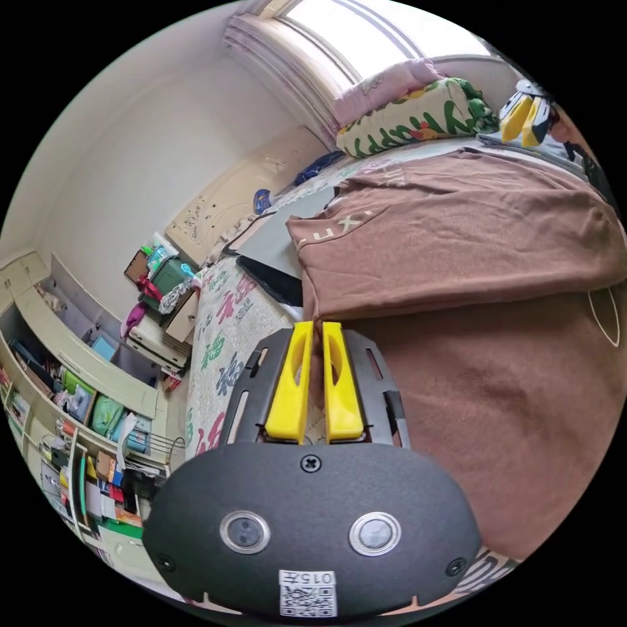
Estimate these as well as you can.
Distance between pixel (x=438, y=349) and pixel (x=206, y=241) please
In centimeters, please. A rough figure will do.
260 cm
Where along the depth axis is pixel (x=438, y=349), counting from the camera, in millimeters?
159 mm
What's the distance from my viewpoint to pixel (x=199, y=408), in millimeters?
372 mm
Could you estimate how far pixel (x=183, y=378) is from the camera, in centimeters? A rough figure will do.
206 cm
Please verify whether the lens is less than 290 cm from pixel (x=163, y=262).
yes
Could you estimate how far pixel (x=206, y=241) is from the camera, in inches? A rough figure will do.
77 in
